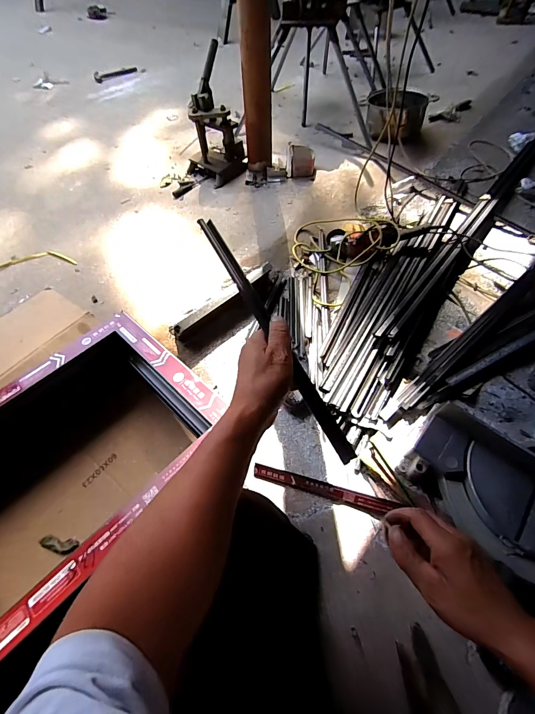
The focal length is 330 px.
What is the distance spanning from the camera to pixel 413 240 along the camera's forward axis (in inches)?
48.55

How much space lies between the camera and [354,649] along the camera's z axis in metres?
0.643

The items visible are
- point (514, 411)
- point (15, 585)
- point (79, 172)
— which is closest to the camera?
point (15, 585)

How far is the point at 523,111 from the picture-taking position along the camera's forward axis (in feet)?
6.498

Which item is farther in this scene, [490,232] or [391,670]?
[490,232]

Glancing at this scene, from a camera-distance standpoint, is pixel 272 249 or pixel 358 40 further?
pixel 358 40

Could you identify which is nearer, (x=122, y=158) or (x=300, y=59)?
(x=122, y=158)

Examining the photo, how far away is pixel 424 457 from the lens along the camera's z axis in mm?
740

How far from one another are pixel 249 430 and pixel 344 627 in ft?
1.950

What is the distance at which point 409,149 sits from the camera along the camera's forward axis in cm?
158.2

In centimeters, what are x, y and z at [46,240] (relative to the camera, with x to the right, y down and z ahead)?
(-87.2, -45.8, 130.2)

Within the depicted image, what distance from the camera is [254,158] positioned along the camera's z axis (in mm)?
1409

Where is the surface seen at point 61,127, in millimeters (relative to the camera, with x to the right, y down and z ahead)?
(-1177, -1312, 1887)

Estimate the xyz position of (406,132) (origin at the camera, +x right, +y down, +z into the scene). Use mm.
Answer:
(661, -1067, 1569)

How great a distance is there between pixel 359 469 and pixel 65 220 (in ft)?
4.863

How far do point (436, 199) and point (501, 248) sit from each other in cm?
35.7

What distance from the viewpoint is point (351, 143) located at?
1572 millimetres

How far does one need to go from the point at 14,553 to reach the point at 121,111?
2330mm

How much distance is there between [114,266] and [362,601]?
4.005 ft

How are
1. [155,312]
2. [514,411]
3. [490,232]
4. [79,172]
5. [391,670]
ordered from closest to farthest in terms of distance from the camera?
1. [391,670]
2. [514,411]
3. [155,312]
4. [490,232]
5. [79,172]

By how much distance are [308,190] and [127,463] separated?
1204 mm

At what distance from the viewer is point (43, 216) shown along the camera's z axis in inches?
55.60

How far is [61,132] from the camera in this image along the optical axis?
1868mm
